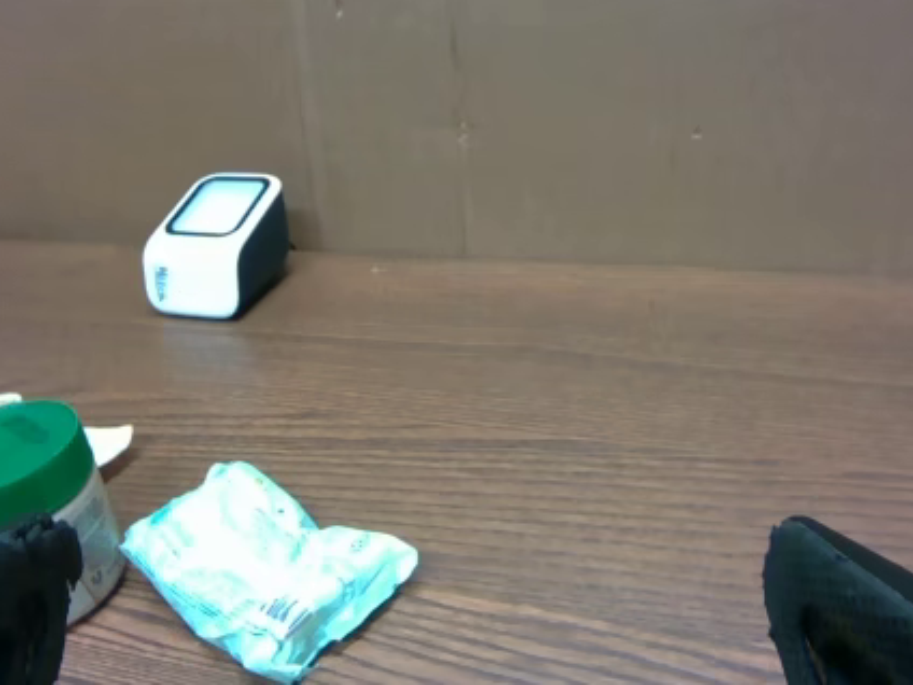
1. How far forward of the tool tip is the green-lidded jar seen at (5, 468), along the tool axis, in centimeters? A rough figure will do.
15 centimeters in the pointing direction.
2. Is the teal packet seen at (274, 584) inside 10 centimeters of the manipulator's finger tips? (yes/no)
No
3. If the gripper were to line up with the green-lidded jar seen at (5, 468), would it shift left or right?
It's left for the green-lidded jar seen at (5, 468).
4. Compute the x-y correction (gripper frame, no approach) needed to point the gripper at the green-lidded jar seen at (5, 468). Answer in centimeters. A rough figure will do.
Shift 17 centimeters left and 11 centimeters down.
